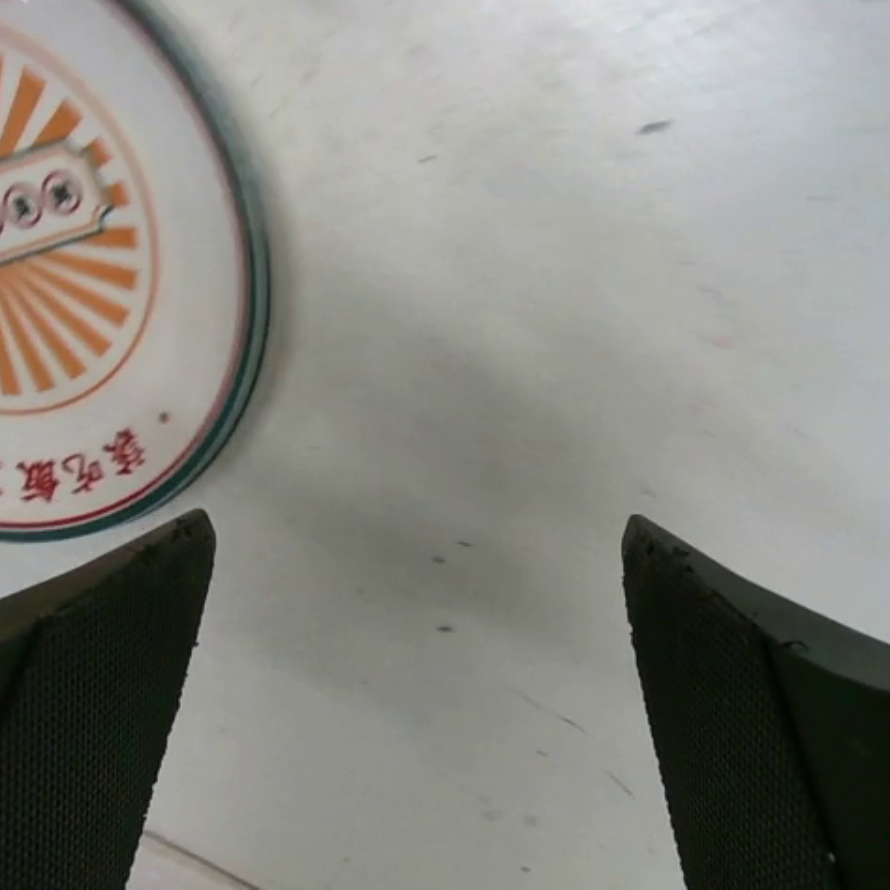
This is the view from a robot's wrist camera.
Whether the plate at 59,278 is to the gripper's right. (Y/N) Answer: N
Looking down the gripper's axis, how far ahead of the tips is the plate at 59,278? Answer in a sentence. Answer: Depth-wise, along the approach, the plate at 59,278 lies in front of the fingers by 9.7 centimetres.
